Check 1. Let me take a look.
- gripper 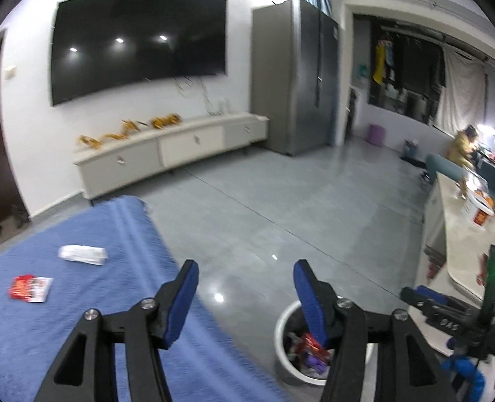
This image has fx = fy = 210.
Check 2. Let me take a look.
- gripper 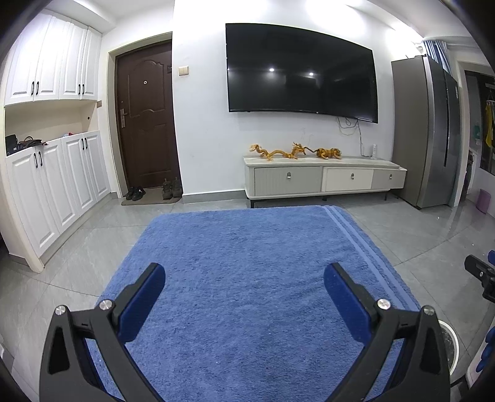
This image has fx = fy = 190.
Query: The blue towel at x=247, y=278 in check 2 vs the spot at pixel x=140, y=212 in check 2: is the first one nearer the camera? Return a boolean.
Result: True
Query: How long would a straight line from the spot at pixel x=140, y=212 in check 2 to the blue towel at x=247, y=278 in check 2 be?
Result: ~171.9 cm
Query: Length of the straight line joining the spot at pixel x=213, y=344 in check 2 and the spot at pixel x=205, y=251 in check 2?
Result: Just about 21.5 cm.
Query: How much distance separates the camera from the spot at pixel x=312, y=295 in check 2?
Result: That's 27.4 cm.
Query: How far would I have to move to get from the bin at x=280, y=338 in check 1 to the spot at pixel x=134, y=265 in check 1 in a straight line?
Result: Roughly 33.7 cm in a straight line.
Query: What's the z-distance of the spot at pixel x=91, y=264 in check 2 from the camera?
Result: Around 95.8 cm.
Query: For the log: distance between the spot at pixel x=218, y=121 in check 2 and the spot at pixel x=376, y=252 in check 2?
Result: About 152.6 cm apart.
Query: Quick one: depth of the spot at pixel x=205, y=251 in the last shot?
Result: Somewhere near 39.7 cm.
